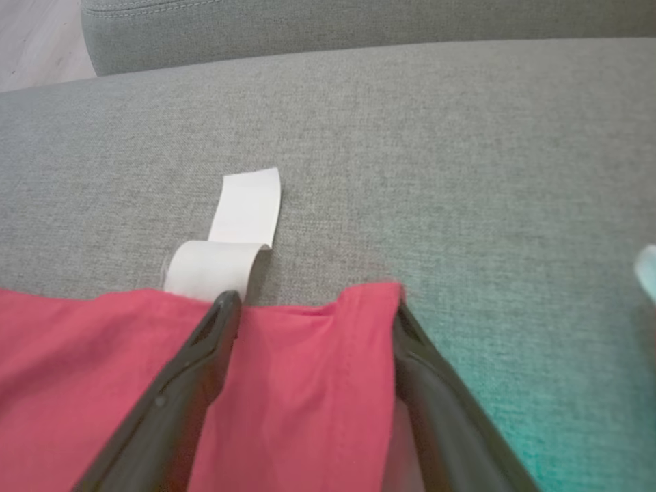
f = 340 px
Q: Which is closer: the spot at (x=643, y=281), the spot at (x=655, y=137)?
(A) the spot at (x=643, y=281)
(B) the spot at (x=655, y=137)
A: A
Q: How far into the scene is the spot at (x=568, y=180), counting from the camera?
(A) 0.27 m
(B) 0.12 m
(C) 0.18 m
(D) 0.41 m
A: B
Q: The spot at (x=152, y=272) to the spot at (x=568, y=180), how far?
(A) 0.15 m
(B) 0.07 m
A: A
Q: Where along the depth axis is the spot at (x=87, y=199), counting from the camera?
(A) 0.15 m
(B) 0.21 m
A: A
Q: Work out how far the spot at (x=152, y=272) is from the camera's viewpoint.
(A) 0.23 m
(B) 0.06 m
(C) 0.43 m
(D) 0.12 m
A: D
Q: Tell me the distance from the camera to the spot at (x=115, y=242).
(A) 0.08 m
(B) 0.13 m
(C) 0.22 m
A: B
